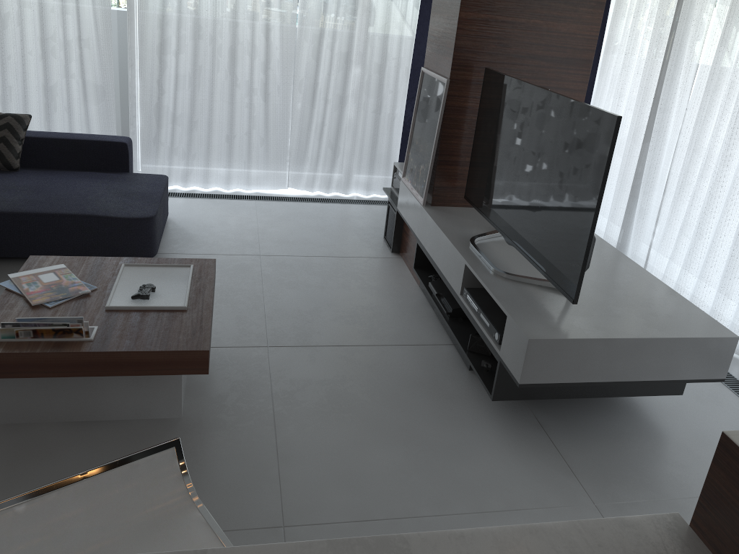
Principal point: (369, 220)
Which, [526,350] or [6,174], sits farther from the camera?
[6,174]

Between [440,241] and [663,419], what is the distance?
1268 millimetres

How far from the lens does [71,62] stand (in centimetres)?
454

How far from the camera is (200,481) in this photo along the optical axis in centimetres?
213

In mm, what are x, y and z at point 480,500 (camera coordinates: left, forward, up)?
(-382, 2182, -959)

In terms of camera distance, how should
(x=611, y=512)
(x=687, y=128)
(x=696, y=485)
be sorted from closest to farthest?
(x=611, y=512)
(x=696, y=485)
(x=687, y=128)

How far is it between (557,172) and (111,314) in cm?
180

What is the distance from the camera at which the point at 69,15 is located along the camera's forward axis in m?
4.45

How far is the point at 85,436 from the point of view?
227 centimetres

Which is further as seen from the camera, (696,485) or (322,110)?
(322,110)

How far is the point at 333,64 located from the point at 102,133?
181 centimetres

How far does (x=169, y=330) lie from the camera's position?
2.35 m

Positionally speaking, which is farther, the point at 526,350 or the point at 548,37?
the point at 548,37

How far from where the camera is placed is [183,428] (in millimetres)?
2365

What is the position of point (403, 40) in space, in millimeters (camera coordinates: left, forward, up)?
(-257, 4884, 1381)

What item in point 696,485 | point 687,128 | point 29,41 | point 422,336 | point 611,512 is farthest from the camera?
point 29,41

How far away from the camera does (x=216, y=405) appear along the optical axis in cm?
252

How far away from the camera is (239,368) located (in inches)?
109

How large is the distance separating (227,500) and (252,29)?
3.47 m

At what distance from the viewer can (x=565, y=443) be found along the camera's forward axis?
99.0 inches

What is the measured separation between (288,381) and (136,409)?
0.62 m

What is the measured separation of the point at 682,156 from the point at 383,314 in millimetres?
2034

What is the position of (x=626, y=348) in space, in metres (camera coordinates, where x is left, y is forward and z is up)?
(-0.95, 2.35, -0.47)
